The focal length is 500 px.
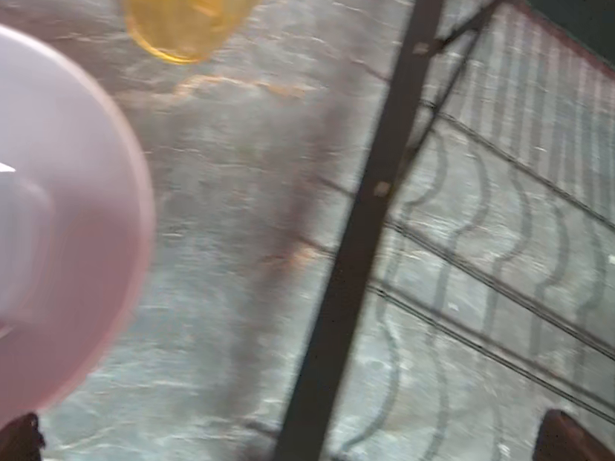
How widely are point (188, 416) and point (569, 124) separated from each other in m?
0.359

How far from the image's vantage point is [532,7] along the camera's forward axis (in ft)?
1.326

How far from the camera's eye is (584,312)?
373 mm

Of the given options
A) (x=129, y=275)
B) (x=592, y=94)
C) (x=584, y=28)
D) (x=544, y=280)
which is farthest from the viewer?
(x=592, y=94)

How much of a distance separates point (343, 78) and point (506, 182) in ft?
0.463

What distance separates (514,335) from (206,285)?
20.3cm

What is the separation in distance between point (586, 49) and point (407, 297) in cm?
27.8

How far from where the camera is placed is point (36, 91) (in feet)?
0.538

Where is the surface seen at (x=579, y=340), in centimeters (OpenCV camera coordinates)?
(18.6, 6.7, 36.5)

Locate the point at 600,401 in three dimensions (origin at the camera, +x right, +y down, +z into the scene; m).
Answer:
(0.193, 0.102, 0.359)

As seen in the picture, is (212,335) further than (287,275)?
No

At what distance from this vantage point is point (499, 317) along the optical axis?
0.337m

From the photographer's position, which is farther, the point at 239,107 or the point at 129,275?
the point at 239,107

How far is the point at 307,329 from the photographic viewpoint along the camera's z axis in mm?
281

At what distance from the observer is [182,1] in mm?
217

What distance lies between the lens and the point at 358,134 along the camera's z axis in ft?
1.073

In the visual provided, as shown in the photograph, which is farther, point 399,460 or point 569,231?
point 569,231

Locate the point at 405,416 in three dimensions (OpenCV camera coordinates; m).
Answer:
(0.053, 0.093, 0.295)

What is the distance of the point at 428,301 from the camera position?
0.318 m

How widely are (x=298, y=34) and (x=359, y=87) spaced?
0.053 meters

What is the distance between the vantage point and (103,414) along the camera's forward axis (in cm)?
23.1

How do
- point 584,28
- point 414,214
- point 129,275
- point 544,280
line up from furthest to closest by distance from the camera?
point 584,28, point 544,280, point 414,214, point 129,275

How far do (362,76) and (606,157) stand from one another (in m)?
0.231
